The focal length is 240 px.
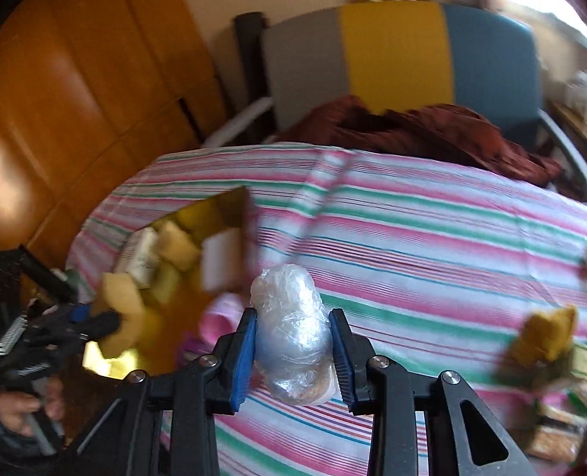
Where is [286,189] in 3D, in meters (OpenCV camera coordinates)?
(-0.012, -0.082, 0.410)

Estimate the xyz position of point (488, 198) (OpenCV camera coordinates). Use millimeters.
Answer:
(297, -65, 283)

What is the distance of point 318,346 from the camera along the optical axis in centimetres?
9.5

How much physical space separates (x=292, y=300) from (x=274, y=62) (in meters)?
1.09

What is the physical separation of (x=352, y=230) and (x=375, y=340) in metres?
0.15

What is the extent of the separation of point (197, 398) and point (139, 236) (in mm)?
406

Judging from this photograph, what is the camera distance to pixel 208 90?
3.972 ft

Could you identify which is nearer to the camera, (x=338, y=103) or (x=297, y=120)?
(x=338, y=103)

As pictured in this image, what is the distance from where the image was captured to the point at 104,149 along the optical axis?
2.569ft

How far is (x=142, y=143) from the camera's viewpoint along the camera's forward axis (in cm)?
94.9

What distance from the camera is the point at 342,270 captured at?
0.28 m

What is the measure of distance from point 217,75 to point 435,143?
4.563ft

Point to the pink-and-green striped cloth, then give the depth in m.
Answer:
(432, 227), 0.283 m

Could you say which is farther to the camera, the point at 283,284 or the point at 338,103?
the point at 338,103

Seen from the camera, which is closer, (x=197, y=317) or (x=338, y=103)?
(x=197, y=317)

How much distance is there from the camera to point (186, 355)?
20.4 cm

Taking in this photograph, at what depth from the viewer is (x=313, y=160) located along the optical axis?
1.485 ft

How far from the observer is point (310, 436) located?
16.3 cm
